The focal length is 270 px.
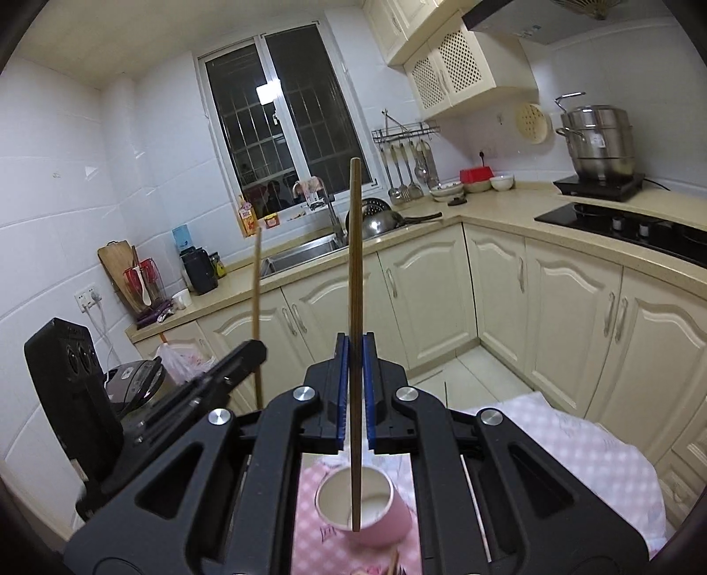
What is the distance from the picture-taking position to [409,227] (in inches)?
46.96

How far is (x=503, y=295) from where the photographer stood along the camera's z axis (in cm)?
105.2

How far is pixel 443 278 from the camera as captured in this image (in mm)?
1249

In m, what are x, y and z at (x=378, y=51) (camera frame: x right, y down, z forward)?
(0.153, -1.469, 1.380)

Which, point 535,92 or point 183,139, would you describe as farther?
point 183,139

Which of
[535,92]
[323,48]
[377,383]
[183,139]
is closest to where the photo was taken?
[377,383]

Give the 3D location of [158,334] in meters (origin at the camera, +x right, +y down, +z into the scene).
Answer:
(-0.934, 0.294, 1.020)

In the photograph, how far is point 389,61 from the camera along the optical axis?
53.14 inches

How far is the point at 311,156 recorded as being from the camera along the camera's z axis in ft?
5.234

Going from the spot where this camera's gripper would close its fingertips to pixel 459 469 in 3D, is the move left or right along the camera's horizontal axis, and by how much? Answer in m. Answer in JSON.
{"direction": "right", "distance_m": 0.023}

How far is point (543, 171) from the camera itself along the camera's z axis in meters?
1.135

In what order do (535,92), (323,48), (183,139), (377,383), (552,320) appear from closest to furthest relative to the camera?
(377,383) < (552,320) < (535,92) < (183,139) < (323,48)

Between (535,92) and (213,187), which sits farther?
(213,187)

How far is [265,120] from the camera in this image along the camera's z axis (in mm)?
1465

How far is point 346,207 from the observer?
165.2cm

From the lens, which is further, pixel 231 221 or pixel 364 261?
pixel 231 221

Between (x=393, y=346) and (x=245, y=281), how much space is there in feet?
2.559

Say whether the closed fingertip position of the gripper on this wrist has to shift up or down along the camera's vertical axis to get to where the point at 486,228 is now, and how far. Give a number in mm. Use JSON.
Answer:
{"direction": "up", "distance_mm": 218}

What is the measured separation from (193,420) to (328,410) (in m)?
0.079

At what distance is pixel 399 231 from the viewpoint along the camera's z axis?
1185mm

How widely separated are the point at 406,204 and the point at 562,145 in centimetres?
101.7

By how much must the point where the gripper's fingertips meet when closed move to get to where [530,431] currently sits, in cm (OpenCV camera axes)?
(24.3, 18.6, 14.7)

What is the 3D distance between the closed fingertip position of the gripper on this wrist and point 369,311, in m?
1.090

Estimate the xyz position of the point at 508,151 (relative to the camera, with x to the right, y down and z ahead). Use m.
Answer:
(0.906, -0.718, 1.327)

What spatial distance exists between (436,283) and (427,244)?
7.71 inches

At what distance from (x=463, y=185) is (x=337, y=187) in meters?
0.793

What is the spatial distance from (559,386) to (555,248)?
1.873 ft
